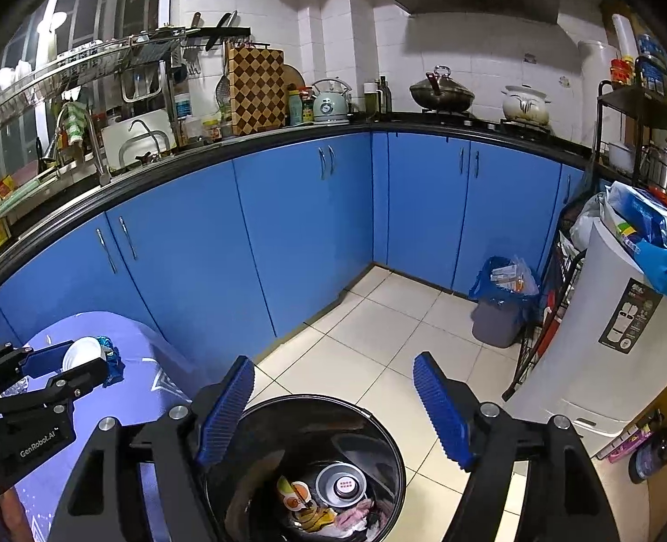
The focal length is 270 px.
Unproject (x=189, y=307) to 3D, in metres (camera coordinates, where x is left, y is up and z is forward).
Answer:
(0.411, -0.098, 0.690)

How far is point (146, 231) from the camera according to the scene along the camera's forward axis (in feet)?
1.754

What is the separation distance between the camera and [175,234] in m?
0.602

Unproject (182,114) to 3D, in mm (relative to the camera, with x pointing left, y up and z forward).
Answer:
(637, 674, 883)

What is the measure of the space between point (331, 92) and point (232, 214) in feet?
3.081

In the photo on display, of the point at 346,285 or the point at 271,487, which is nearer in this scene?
the point at 271,487

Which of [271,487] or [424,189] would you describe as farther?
[424,189]

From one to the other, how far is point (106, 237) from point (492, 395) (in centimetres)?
123.0

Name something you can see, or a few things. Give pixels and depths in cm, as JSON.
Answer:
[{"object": "black trash bin", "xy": [377, 428], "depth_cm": 25.9}, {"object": "round lid", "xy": [340, 483], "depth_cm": 32.9}]

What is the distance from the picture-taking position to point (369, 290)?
4.402ft

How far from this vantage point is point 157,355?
0.297m

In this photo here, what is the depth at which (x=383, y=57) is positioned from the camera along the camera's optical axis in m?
1.295

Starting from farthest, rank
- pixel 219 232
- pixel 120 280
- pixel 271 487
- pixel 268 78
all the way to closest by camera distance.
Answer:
pixel 268 78 → pixel 219 232 → pixel 120 280 → pixel 271 487

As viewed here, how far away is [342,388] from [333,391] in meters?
0.032

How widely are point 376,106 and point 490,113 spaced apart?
25.48 inches

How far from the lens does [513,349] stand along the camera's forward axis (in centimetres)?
91.4

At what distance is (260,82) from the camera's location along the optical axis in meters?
0.975

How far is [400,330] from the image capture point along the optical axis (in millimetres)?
1094
